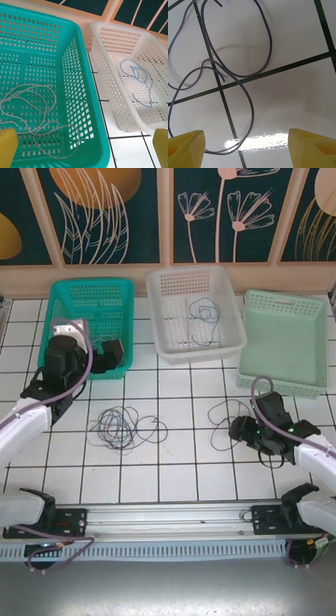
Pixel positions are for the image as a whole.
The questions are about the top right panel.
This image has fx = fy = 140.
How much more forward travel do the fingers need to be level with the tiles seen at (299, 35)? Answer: 4.6 cm.
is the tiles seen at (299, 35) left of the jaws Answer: No.
